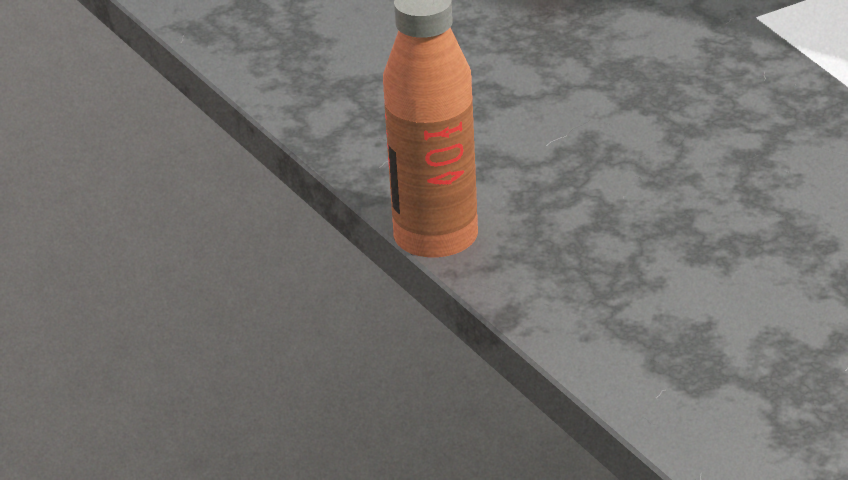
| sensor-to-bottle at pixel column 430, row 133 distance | 4.2 ft |
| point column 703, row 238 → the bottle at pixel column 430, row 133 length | 0.6 ft |
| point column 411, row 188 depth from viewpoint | 4.3 ft |
